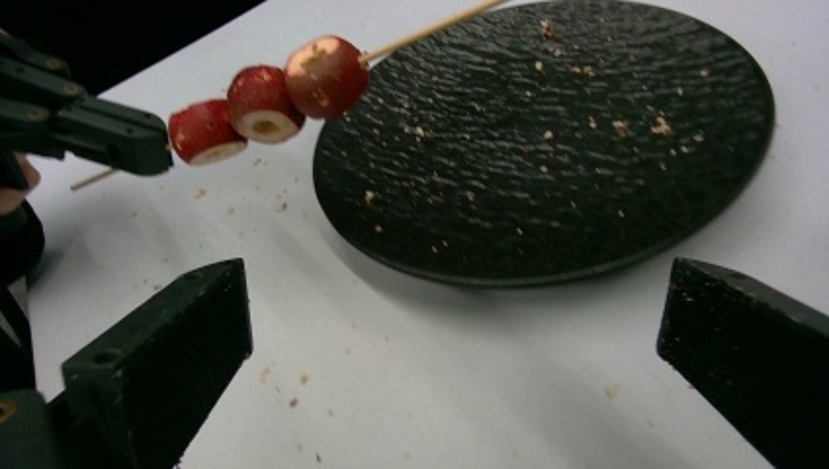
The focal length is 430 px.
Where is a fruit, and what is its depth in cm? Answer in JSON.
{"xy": [264, 100], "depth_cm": 15.5}
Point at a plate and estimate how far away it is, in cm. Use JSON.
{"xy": [589, 137], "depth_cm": 19.9}
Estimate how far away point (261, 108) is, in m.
0.16
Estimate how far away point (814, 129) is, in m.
0.18
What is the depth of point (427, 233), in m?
0.18
